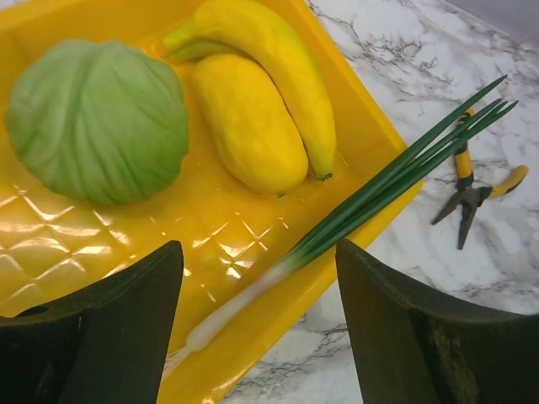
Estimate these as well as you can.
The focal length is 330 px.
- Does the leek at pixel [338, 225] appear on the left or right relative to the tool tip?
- Right
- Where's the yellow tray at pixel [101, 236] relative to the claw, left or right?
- Left
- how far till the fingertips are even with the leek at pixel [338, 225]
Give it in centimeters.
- 6.2 cm
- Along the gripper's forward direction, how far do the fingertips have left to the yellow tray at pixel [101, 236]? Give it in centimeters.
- 5.2 cm
